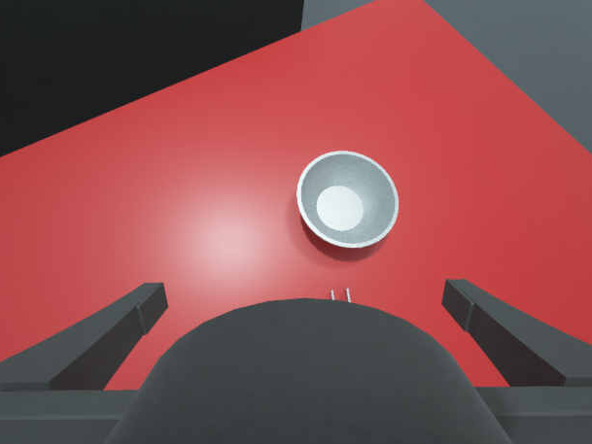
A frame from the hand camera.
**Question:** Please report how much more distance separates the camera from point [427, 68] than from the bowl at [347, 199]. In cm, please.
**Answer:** About 7 cm.

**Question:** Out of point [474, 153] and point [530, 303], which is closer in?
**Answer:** Point [530, 303].

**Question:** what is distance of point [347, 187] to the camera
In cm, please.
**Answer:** About 24 cm.

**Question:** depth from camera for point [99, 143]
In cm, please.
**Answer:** About 23 cm.

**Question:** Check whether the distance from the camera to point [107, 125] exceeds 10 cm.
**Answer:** Yes.

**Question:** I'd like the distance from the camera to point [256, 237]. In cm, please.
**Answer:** About 22 cm.

